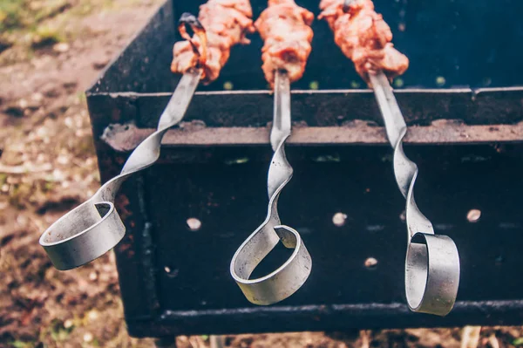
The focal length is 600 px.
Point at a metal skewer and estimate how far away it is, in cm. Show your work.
Location: (100, 208)
Edge pixels: (60, 269), (203, 31)
Span in the image = sqrt((203 - 60)^2 + (269 - 31)^2) = 278 px
Real span: about 15.0 cm
Distance = focal length * real span / span in the image = 600 * 15.0 / 278 = 32.4 cm
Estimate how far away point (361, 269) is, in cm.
48.7
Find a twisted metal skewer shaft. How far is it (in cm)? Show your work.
Location: (422, 237)
Edge pixels: (380, 71), (441, 314)
Span in the image = sqrt((441 - 380)^2 + (314 - 71)^2) = 251 px
Real span: about 13.5 cm
Distance = focal length * real span / span in the image = 600 * 13.5 / 251 = 32.3 cm
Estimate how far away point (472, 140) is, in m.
0.422
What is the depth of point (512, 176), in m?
0.442
